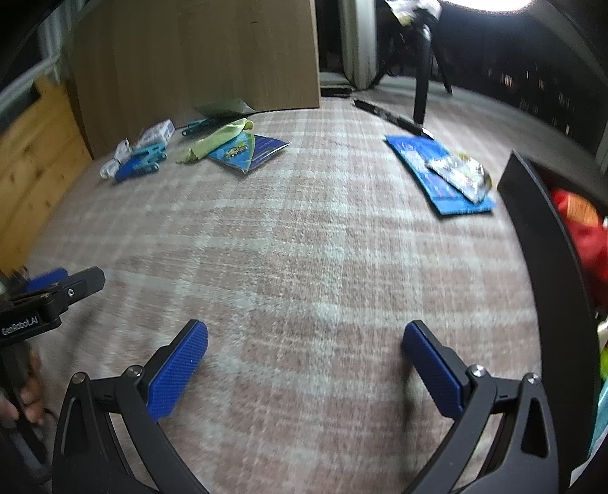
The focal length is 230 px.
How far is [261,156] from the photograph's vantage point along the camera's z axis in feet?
0.698

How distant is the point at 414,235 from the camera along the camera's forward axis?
148 millimetres

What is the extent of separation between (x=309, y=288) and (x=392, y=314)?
5.0 cm

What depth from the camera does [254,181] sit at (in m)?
0.203

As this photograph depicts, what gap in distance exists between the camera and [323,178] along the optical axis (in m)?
0.195

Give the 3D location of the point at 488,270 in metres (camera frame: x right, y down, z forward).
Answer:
(0.126, 0.012, 0.123)

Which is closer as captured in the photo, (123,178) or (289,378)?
(289,378)

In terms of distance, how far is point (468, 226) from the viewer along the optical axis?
14.5 centimetres

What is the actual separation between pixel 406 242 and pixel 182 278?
0.158 metres

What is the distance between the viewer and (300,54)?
23.3 cm

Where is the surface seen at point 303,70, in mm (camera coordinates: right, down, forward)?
(-2, -249, 250)

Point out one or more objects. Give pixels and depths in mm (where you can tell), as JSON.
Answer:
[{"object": "checked carpet", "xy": [304, 236], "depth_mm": 160}, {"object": "container", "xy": [547, 243]}]

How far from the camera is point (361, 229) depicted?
0.157 metres

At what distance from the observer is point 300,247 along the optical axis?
0.508 feet

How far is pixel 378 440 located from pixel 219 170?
0.842 feet

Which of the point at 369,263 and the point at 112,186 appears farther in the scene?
the point at 112,186

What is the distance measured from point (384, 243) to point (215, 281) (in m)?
0.115

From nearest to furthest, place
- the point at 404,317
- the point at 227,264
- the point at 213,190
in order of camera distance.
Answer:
the point at 404,317 < the point at 227,264 < the point at 213,190
